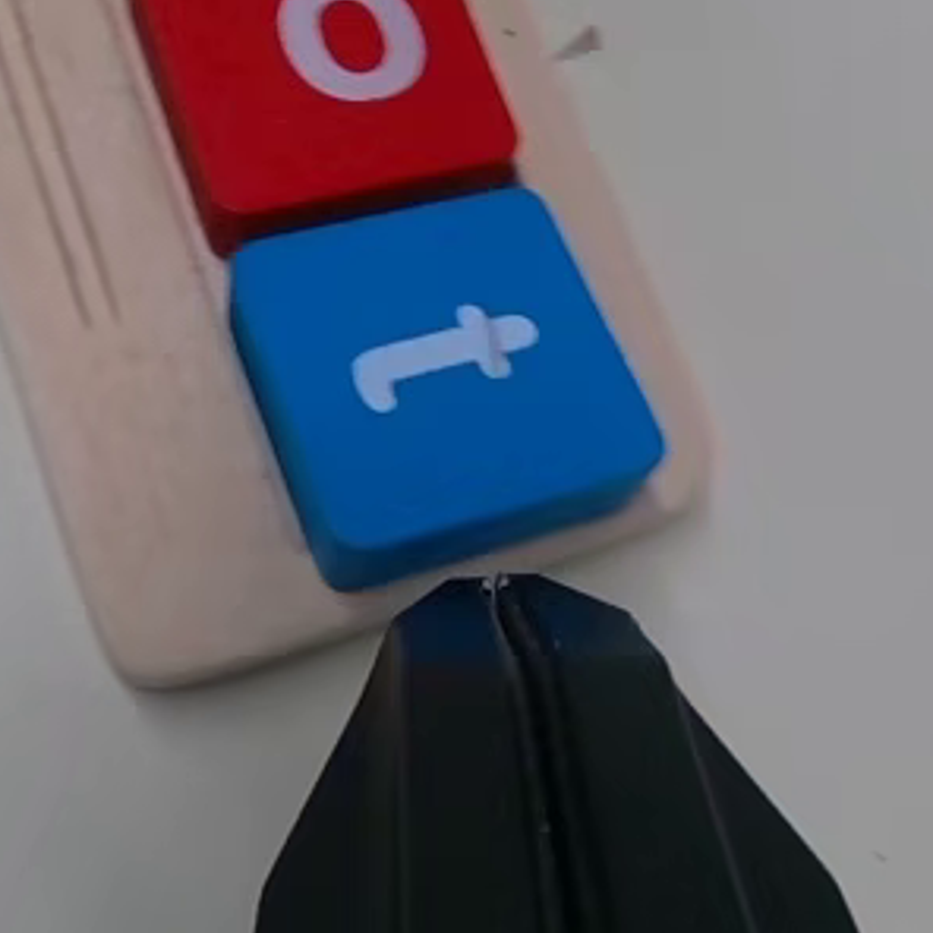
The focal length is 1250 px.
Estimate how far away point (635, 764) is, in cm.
6.9
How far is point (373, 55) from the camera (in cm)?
10.6
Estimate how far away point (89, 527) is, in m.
0.099
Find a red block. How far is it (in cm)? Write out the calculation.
Position in the image: (329, 86)
Edge pixels: (165, 99), (470, 20)
Apparent size = √((470 - 165)² + (99 - 20)²) = 315 px
True size ≈ 2.8 cm
Distance from the camera = focal length × true size / apparent size = 1250 × 2.8 / 315 = 11.1 cm
